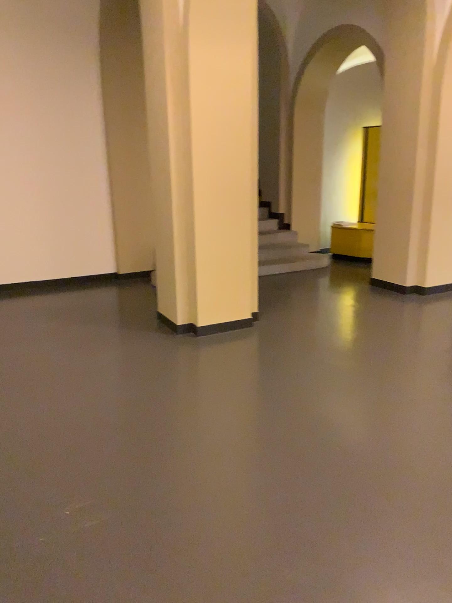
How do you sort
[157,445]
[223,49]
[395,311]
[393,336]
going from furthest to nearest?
[395,311], [393,336], [223,49], [157,445]

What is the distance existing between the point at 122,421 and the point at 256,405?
31.7 inches

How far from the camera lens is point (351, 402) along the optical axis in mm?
3076

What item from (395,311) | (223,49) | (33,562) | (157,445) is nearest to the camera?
(33,562)

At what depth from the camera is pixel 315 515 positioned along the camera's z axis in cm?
210

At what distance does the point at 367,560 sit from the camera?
6.08ft

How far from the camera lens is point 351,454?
2537mm

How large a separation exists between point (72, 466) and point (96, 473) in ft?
0.46

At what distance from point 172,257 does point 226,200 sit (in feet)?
2.24

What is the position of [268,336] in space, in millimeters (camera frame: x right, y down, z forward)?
(370, 358, 4277)

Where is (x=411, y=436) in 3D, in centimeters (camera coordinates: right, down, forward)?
(101, 76, 269)

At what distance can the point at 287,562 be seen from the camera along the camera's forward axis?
1846mm

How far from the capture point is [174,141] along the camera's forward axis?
4012 millimetres

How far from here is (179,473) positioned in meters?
2.39

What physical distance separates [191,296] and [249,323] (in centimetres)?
67

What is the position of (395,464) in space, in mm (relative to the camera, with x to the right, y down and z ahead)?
(834, 827, 2451)

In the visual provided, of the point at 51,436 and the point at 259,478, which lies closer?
the point at 259,478

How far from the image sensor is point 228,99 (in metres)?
3.94

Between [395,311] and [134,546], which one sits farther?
[395,311]

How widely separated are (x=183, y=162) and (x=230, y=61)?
33.3 inches

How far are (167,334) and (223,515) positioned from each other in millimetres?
2371

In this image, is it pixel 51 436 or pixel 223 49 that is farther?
pixel 223 49

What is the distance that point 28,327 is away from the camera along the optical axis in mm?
4609
